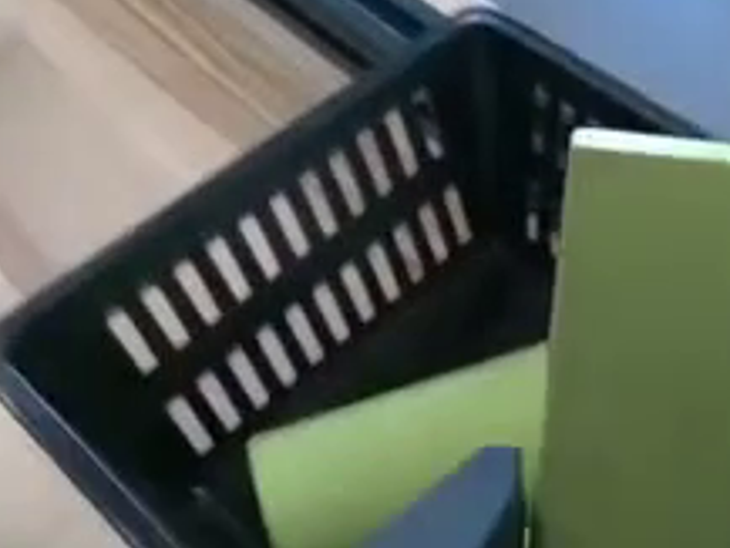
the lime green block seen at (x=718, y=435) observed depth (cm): 9
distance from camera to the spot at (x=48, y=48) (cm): 32
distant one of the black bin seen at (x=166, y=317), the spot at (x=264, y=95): spot at (x=264, y=95)
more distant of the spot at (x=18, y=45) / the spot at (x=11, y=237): spot at (x=18, y=45)
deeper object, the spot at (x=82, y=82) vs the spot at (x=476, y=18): spot at (x=82, y=82)
